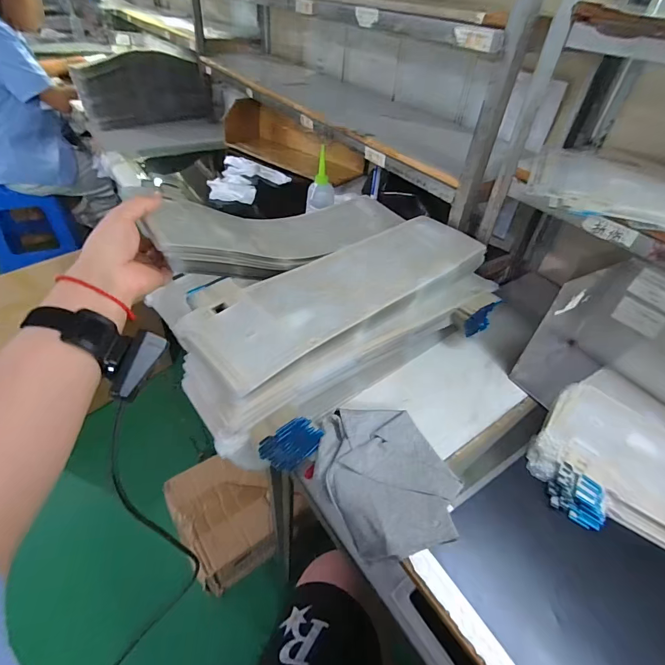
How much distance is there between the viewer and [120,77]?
126.3 cm

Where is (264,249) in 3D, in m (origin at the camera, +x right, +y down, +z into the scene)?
(-0.093, -0.114, 0.514)

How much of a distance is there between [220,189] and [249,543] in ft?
3.031

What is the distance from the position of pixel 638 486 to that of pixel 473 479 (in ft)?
0.640

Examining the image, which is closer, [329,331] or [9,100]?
[329,331]

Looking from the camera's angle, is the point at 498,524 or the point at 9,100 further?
the point at 9,100

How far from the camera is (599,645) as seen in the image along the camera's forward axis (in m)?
0.342

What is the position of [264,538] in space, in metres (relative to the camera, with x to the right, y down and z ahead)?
(-0.185, 0.556, 1.018)

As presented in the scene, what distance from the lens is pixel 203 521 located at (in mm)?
1002

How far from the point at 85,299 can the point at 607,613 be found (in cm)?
57.6

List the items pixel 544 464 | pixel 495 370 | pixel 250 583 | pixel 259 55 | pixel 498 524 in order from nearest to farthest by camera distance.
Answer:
pixel 498 524 < pixel 544 464 < pixel 495 370 < pixel 250 583 < pixel 259 55

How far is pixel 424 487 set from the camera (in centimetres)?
42.4

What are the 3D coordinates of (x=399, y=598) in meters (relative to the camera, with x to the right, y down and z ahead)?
(0.091, 0.358, 0.508)

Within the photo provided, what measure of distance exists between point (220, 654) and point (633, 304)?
1.173m

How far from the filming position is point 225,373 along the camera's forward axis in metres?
0.365

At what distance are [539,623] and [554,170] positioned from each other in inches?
20.42

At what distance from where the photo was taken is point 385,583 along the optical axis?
51.7 centimetres

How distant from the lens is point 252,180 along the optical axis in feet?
3.472

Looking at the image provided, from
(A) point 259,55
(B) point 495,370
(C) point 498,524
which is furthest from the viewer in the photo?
(A) point 259,55

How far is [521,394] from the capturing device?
1.834 ft

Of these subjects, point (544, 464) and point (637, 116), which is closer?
point (544, 464)

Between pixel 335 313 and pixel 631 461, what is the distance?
412mm

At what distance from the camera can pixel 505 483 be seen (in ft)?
1.440
